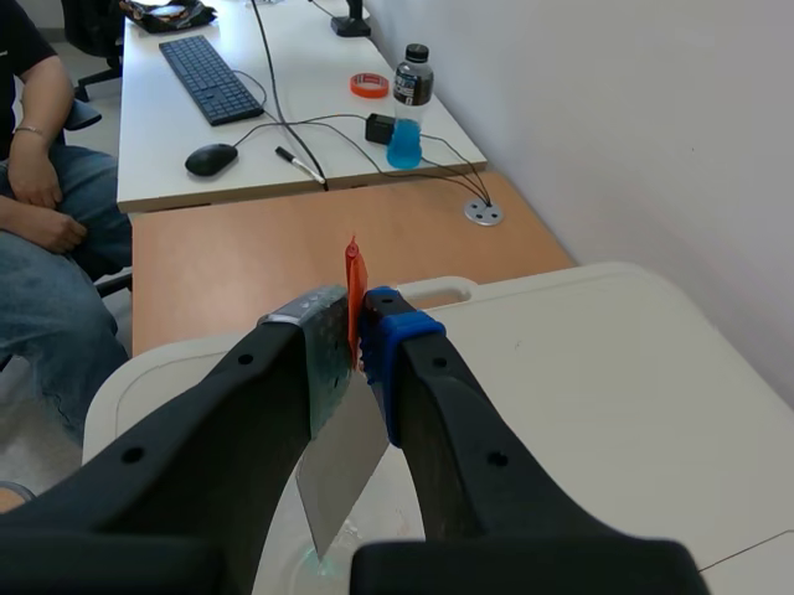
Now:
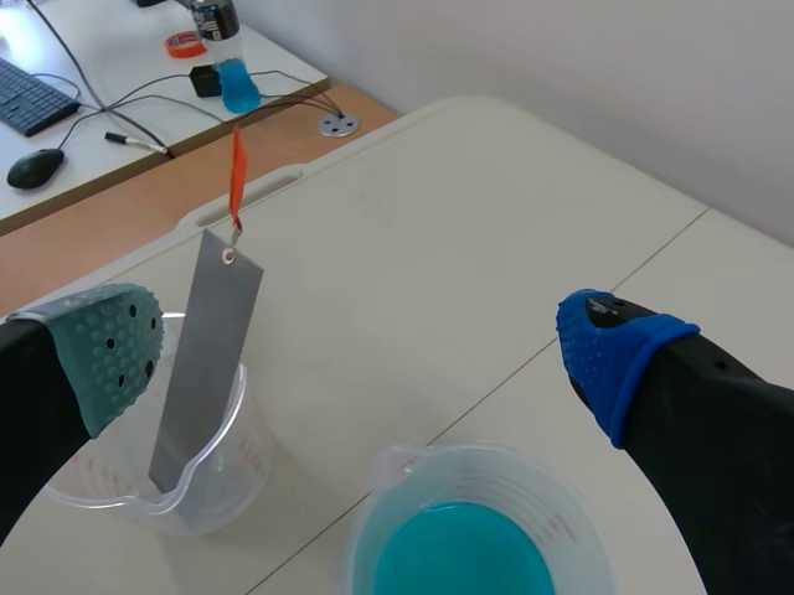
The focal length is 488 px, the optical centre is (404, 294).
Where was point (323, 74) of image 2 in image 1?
[481, 155]
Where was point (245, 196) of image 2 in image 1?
[412, 295]
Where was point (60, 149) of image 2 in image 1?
[235, 147]
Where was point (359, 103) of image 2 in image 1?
[507, 197]
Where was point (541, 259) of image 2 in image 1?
[678, 479]
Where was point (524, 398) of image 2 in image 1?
out of view
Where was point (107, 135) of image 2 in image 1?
[278, 149]
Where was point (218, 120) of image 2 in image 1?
[377, 169]
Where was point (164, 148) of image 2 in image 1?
[323, 178]
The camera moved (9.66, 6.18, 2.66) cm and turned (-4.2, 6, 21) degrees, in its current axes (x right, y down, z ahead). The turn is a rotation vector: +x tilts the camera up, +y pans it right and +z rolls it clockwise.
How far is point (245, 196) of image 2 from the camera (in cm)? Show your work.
Same point in image 1: (412, 295)
Lens distortion: small
Without the rotation = (412, 295) rotated by (4.2, -6, -21) degrees = (355, 266)
Disparity in x = 355 - 245 = 110 px
Pixels from centre = 355 - 404 = -49 px
Depth = (focal length * move right - pixels from centre * move ahead) / disparity = (488 * 9.66 - (-49) * 2.66) / 110 = (4714.08 - (-130.34)) / 110 = 4844.42 / 110 = 44.0 cm
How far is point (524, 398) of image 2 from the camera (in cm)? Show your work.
Same point in image 1: out of view, so can't triangulate
Depth by eye ~ 29.2 cm
